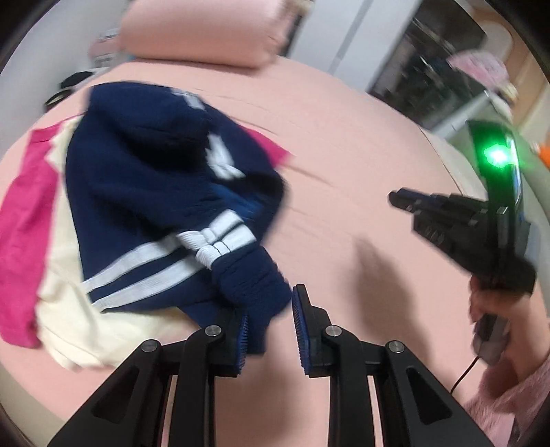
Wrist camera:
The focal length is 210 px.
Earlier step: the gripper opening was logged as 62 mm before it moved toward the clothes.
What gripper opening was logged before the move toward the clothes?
The logged gripper opening was 62 mm.
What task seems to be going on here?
Sorting or folding clothes
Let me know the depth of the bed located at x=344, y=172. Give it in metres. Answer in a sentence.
The depth is 0.403 meters.
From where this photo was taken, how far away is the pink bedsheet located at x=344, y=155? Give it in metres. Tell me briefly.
Roughly 0.445 meters.
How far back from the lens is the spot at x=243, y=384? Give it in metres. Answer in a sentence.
I'd say 0.162 meters.
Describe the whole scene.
A black gripper at the bottom of the view is close to a navy cloth with white stripes, which lies with bright pink and cream cloths on a light pink surface. On the right, a hand holds another black device with a glowing green light. A rolled or padded pink item is at the top, and the background is blurry.
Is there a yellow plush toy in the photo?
No, there is no yellow plush toy in view.
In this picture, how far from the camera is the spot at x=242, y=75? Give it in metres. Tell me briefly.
Close to 0.552 meters.
